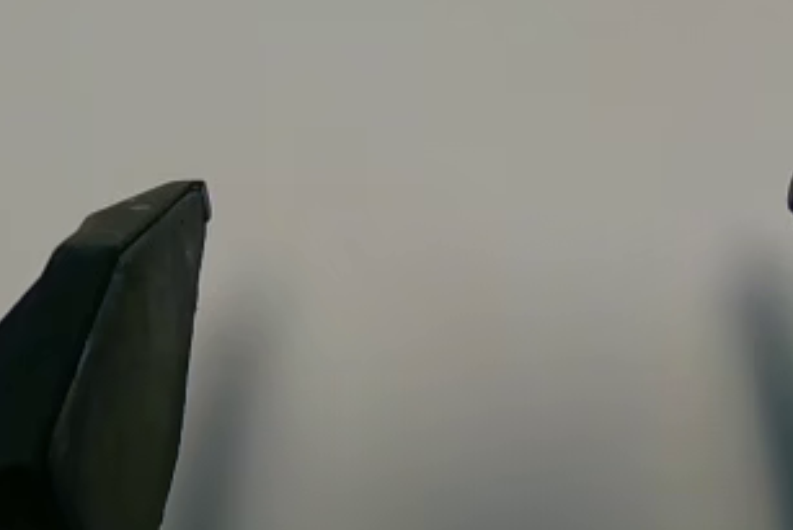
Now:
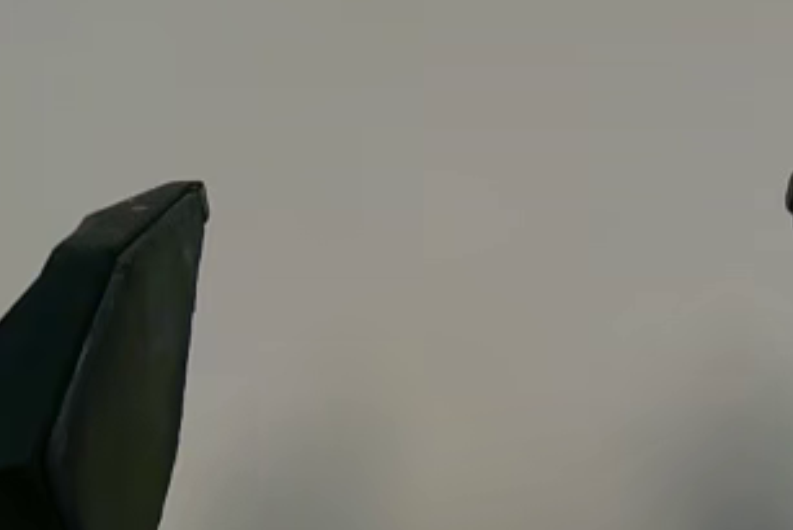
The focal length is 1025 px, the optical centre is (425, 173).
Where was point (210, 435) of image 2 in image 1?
out of view
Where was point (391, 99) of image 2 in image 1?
out of view
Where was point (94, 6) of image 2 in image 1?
out of view
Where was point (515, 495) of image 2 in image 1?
out of view
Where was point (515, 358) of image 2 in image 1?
out of view
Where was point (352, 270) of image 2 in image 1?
out of view
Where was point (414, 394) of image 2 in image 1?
out of view
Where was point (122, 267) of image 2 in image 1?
on the gripper
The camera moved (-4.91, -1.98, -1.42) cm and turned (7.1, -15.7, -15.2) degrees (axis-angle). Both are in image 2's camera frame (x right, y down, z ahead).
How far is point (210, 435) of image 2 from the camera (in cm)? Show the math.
Same point in image 1: out of view, so can't triangulate
Depth ≈ 20.8 cm
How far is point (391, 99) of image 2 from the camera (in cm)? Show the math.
Same point in image 1: out of view, so can't triangulate
Depth ≈ 27.5 cm
